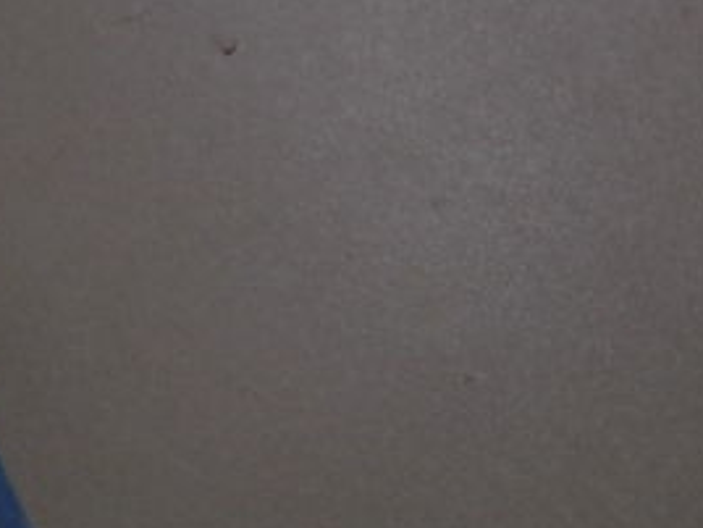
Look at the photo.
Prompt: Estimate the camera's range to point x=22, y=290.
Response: The depth is 21.3 cm.

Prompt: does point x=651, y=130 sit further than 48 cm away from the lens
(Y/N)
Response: N

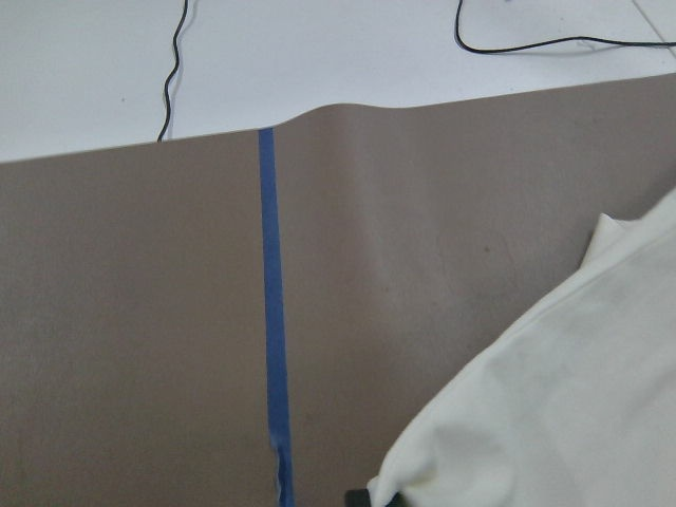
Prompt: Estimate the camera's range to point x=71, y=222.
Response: The depth is 30.8 cm.

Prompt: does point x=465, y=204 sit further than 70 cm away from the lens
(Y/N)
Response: N

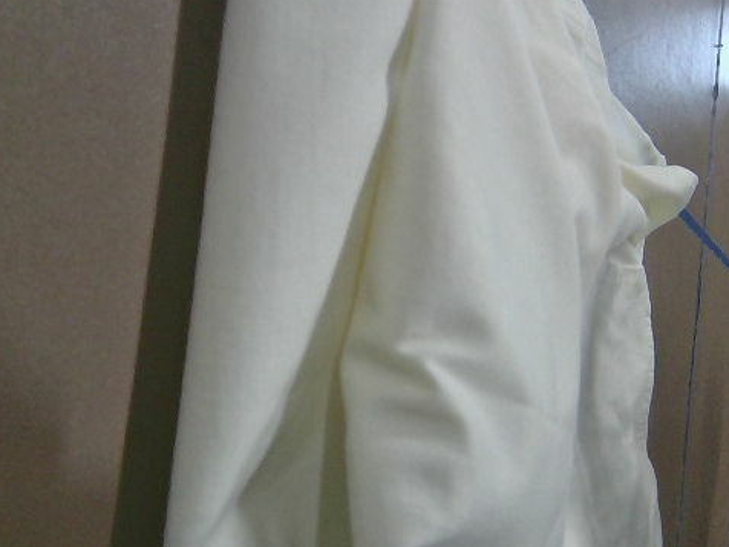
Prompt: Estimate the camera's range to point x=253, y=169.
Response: The depth is 13.4 cm.

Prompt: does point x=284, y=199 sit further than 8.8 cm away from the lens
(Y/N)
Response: Y

